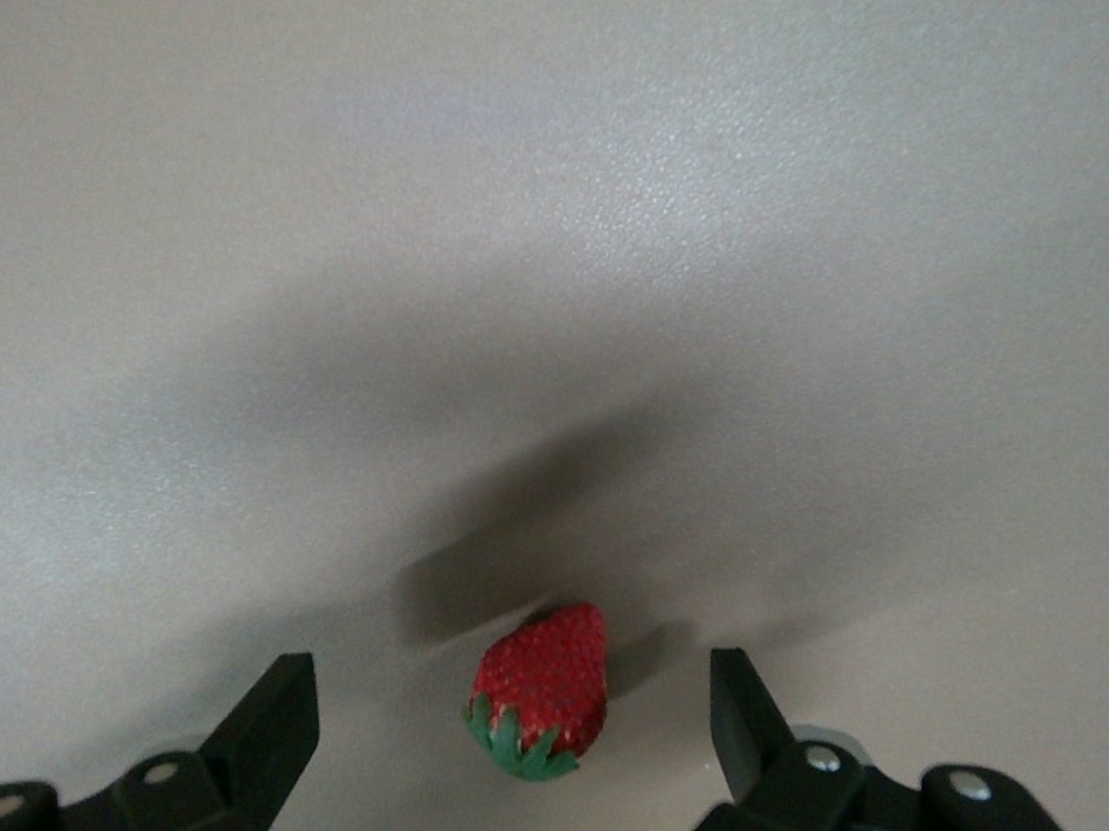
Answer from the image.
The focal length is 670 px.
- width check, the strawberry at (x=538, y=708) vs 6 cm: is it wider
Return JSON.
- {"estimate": false}
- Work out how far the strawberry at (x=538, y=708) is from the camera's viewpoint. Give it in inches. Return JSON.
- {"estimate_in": 5.7}
